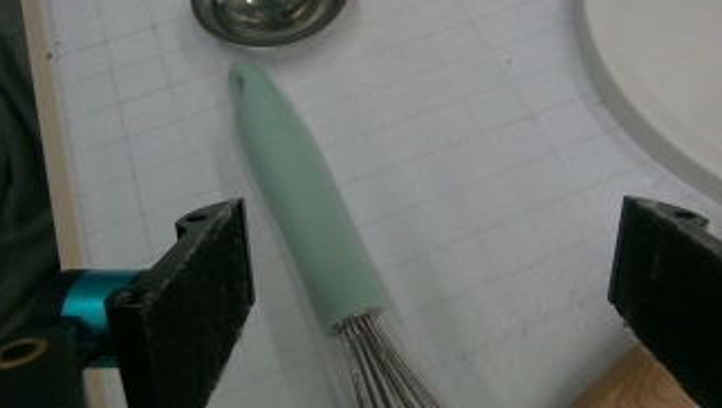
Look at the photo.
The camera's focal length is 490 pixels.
point column 415, row 202 distance from lens = 194 mm
point column 447, row 350 camera range = 171 mm
distance camera to point column 606, row 406 = 144 mm
point column 624, row 272 or point column 705, row 95 nearer camera = Point column 624, row 272
Distance (point column 624, row 272, point column 429, row 214) = 101 mm
